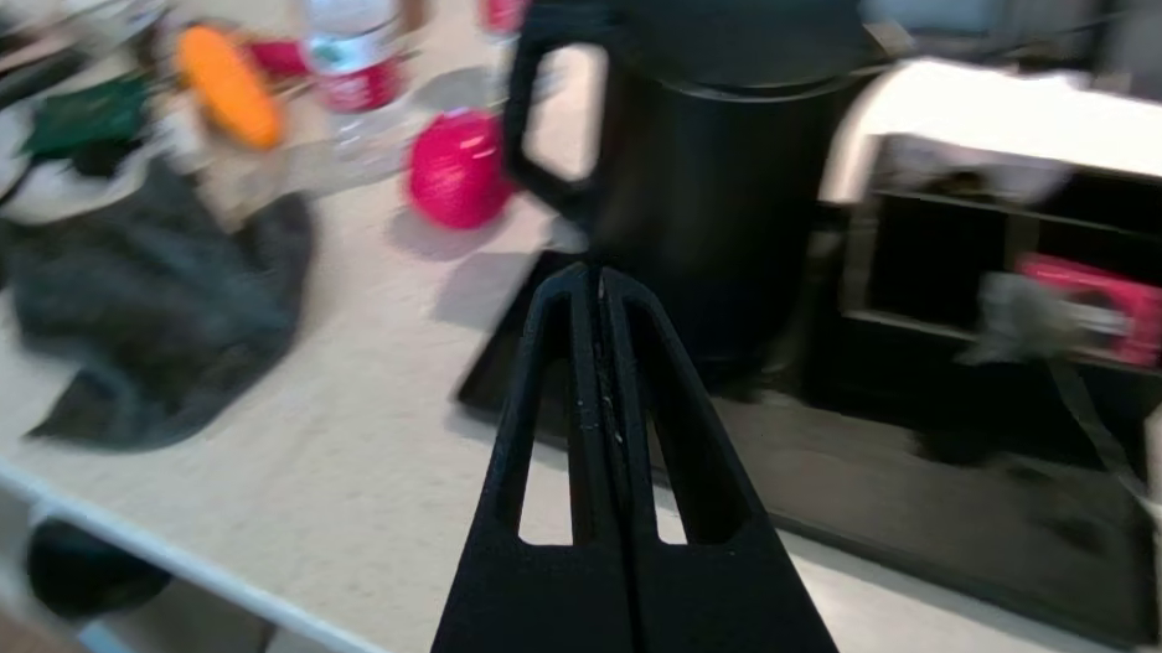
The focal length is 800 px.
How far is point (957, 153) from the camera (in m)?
0.46
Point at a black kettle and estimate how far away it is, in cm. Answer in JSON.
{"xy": [747, 56], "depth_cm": 34.8}
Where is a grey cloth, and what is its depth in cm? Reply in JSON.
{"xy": [156, 298], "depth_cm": 49.6}
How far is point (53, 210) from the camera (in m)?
0.58
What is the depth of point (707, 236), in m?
0.41
